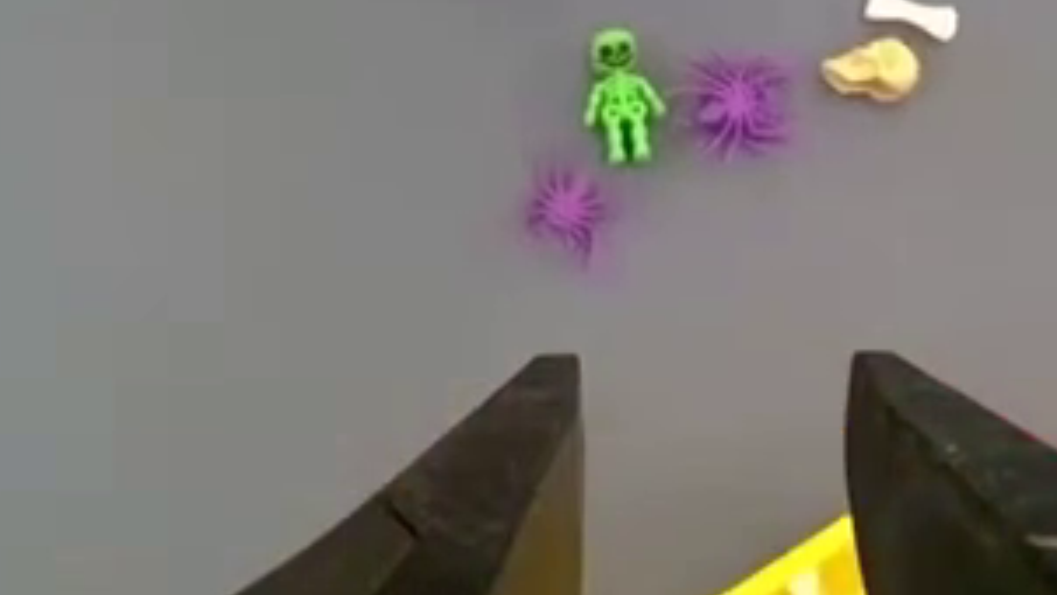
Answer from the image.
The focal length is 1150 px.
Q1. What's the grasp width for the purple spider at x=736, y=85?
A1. Roughly 2.6 cm.

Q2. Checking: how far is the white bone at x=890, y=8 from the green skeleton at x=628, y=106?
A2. Roughly 7.8 cm.

